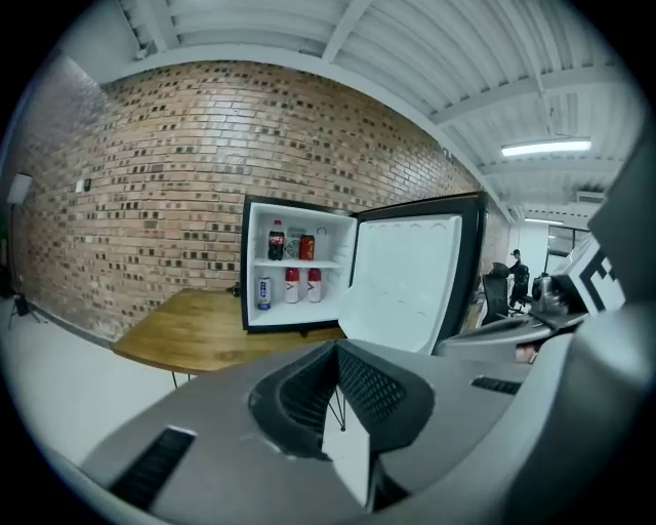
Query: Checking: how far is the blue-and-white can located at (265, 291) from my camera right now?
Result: 58.7 cm
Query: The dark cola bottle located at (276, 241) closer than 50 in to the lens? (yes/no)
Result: yes
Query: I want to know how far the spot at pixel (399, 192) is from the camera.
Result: 129.5 cm
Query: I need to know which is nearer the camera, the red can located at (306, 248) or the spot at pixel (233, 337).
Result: the spot at pixel (233, 337)
